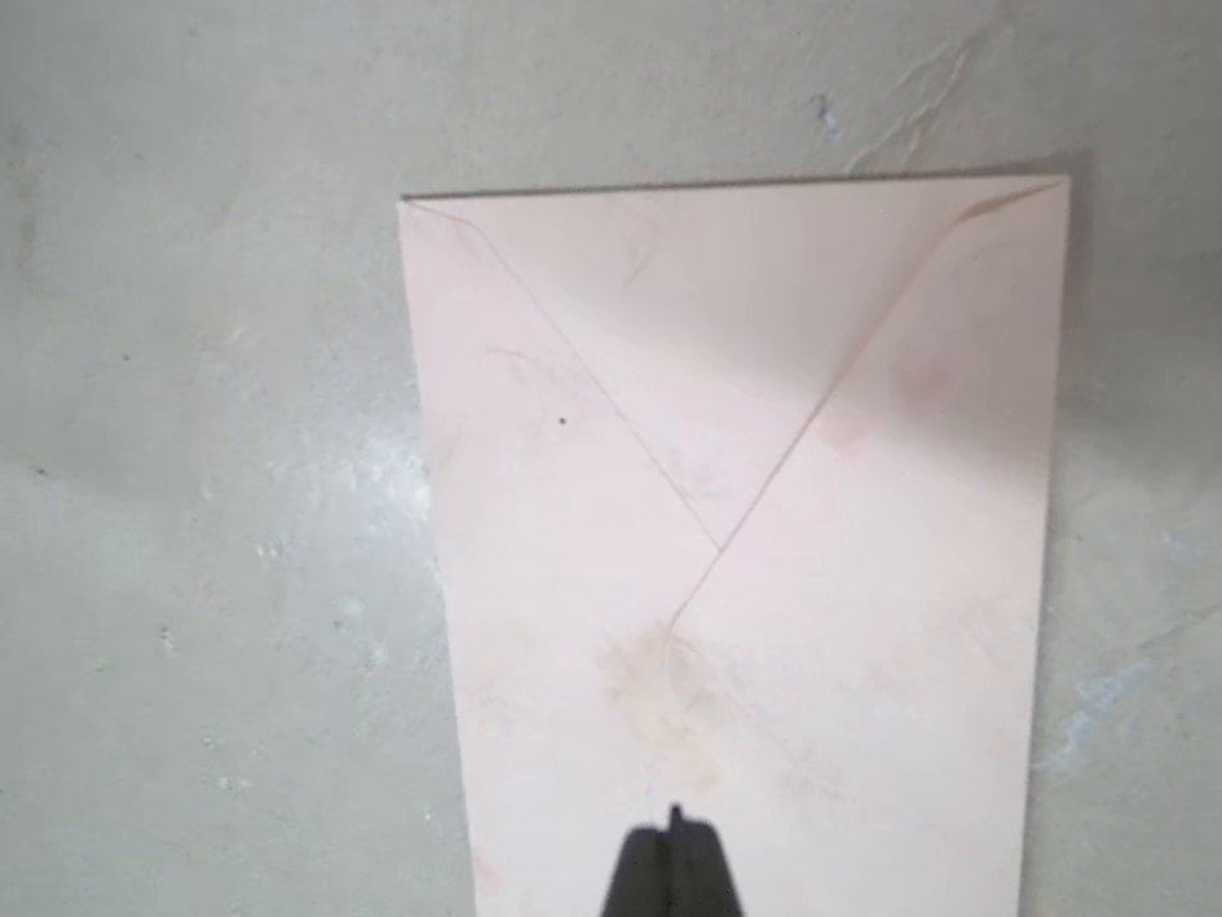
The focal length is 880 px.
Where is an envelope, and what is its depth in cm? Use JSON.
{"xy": [737, 386], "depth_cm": 15.2}
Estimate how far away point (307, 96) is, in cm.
15.6
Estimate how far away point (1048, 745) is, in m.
0.156
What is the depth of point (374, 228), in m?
0.160
